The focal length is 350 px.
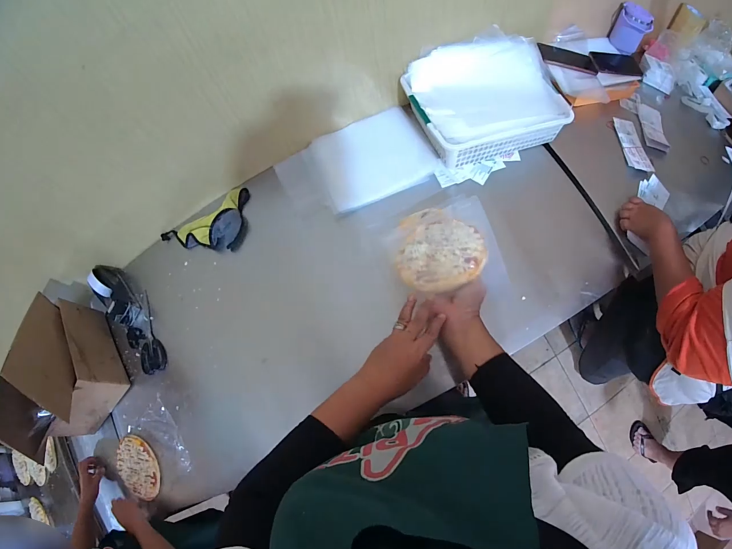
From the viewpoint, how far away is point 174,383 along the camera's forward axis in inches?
25.27

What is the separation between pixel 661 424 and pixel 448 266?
1440mm

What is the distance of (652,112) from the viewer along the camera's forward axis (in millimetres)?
677

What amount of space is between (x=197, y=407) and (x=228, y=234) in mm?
359

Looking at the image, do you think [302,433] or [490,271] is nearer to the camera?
[302,433]

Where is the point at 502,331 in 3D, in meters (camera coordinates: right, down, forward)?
(0.239, 0.099, 0.576)

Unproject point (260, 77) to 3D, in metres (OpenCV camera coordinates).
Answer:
(-0.202, -0.356, 0.544)

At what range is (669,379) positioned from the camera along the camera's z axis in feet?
1.646

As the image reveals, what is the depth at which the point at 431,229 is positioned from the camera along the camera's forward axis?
58.3 centimetres

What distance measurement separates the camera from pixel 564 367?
1.189 m

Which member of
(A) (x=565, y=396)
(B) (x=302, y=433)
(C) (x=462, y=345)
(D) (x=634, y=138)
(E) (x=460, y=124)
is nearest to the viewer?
(B) (x=302, y=433)

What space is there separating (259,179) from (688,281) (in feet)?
2.869

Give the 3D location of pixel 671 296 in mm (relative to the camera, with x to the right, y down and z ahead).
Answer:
(487, 25, 403)

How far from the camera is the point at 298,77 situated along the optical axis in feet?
1.930

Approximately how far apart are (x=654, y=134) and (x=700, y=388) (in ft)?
2.160

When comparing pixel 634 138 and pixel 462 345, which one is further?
pixel 634 138

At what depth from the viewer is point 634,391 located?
1102mm

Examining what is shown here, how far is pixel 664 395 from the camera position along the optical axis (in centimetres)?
53.3

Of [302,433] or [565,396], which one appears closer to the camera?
[302,433]

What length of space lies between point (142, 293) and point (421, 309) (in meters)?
0.667

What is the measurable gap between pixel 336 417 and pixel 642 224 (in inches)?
25.38

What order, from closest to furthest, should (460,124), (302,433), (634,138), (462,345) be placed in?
(302,433)
(462,345)
(460,124)
(634,138)

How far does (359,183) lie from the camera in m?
0.692
